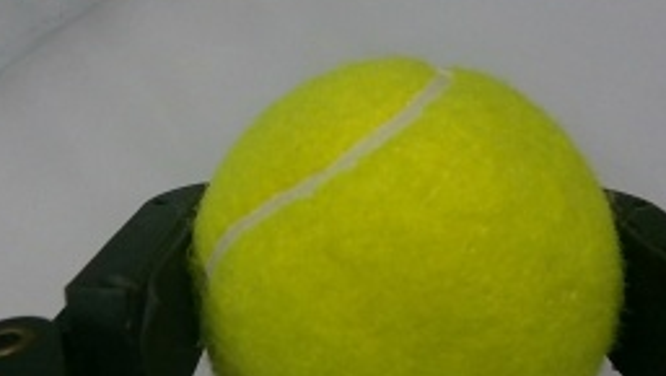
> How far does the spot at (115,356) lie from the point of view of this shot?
6.8 cm
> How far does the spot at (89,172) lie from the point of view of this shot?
20.7 cm
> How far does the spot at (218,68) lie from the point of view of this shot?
22.1 cm
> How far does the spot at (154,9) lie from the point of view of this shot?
23.4 cm
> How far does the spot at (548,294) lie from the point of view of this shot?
6.8 cm
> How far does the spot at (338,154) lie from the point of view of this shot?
7.0 cm
